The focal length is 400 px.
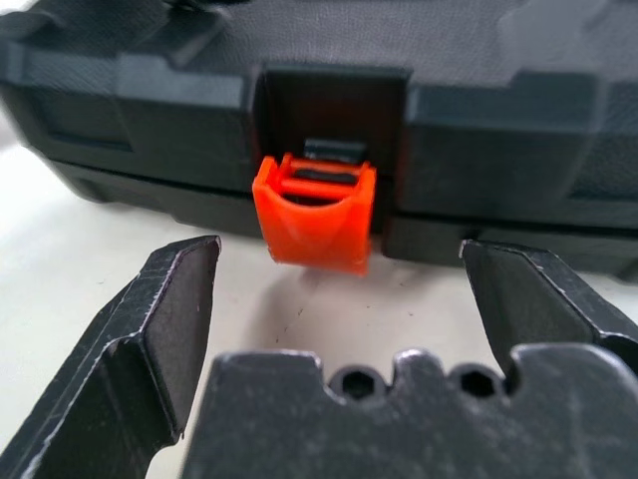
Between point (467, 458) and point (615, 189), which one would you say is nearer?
point (467, 458)

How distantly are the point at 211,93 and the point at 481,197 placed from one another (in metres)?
0.068

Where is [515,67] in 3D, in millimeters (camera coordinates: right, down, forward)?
(43, -36, 85)

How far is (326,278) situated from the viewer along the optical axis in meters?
0.131

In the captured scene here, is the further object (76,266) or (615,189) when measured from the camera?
(76,266)

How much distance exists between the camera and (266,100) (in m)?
0.095

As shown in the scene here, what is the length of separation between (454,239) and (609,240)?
1.44 inches

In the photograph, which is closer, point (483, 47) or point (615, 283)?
point (483, 47)

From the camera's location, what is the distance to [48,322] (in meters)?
0.127

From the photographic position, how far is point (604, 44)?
89 mm

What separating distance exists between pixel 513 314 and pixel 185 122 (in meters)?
0.086

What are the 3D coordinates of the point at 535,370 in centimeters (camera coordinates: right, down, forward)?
(2.8, 1.7, 5.0)

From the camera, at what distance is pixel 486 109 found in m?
0.080

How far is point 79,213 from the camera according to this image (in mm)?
157

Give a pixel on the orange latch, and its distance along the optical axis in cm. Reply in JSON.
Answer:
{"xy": [315, 211], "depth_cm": 8.6}

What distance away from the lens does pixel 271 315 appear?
0.124 meters

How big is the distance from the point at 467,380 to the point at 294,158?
0.222 feet

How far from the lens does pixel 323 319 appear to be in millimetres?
122
